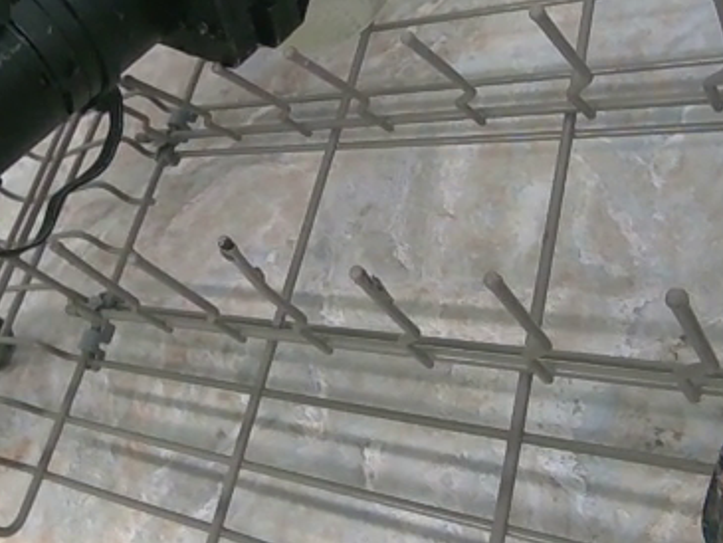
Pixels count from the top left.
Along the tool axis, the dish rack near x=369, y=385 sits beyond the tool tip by 0.190 metres.
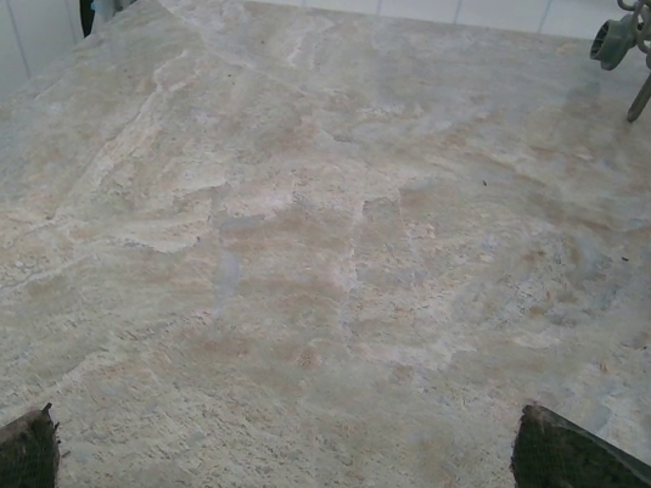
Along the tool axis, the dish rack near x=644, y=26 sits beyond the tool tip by 0.303 metres.
